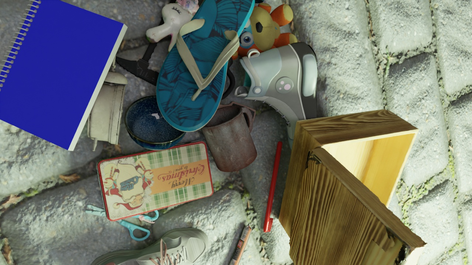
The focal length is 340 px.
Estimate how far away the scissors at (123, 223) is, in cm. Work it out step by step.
Edges: (85, 211), (158, 217)
Physical span parallel to the image plane ~ 14.0 cm
Span in pixels = sqrt((158 - 85)**2 + (217 - 211)**2) = 73 px
Distance = focal length * physical span / span in pixels = 340 * 14.0 / 73 = 65.2 cm
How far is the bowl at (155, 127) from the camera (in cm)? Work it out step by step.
Edges: (133, 101), (170, 147)
Physical span parallel to the image plane ~ 10.8 cm
Span in pixels = sqrt((170 - 133)**2 + (147 - 101)**2) = 59 px
Distance = focal length * physical span / span in pixels = 340 * 10.8 / 59 = 62.2 cm
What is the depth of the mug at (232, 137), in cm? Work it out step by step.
Edges: (232, 102), (231, 172)
Physical span parallel to the image plane ~ 14.1 cm
Span in pixels = sqrt((232 - 231)**2 + (172 - 102)**2) = 70 px
Distance = focal length * physical span / span in pixels = 340 * 14.1 / 70 = 68.5 cm
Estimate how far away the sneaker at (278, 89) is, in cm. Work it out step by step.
Edges: (290, 44), (290, 147)
Physical span parallel to the image plane ~ 21.3 cm
Span in pixels = 147 - 44 = 103 px
Distance = focal length * physical span / span in pixels = 340 * 21.3 / 103 = 70.3 cm
